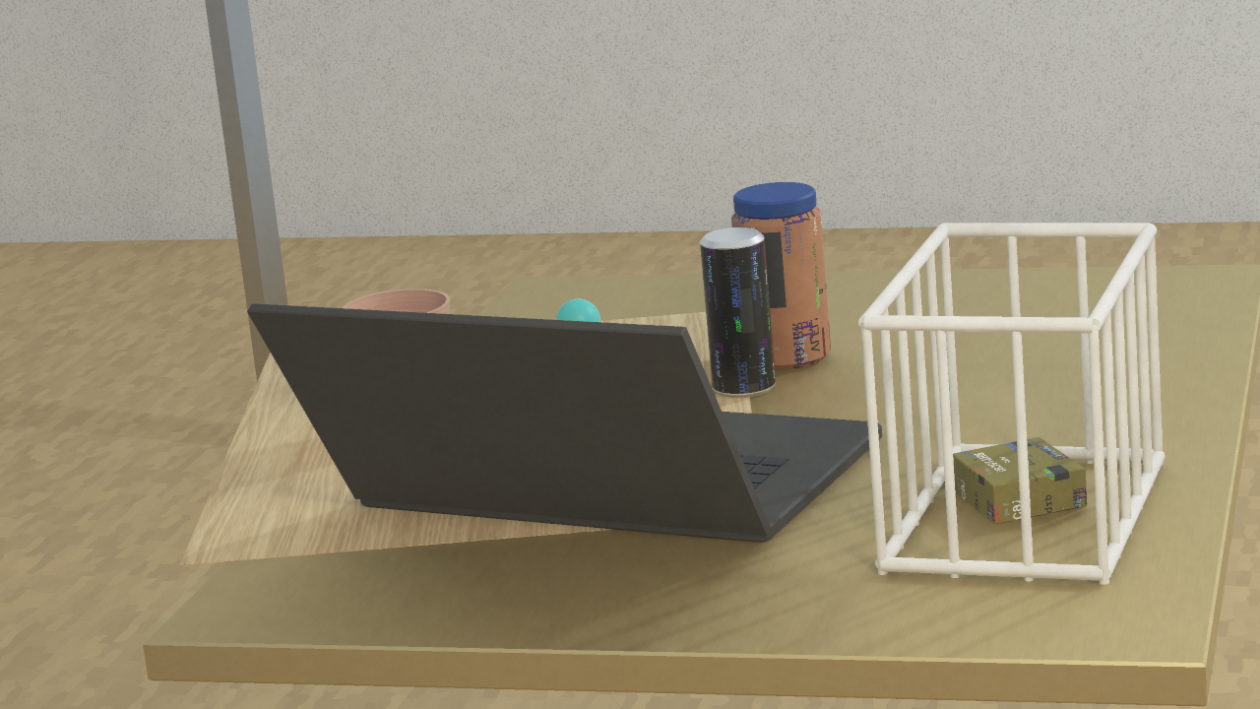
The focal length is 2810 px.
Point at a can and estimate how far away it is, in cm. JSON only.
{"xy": [737, 312], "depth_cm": 229.8}
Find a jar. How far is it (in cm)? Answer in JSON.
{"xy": [790, 268], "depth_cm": 235.4}
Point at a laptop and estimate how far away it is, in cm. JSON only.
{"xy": [547, 422], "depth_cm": 198.6}
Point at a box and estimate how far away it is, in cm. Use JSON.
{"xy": [998, 480], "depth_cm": 200.1}
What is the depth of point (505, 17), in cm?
554.3
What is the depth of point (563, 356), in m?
1.919
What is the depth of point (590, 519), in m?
2.063
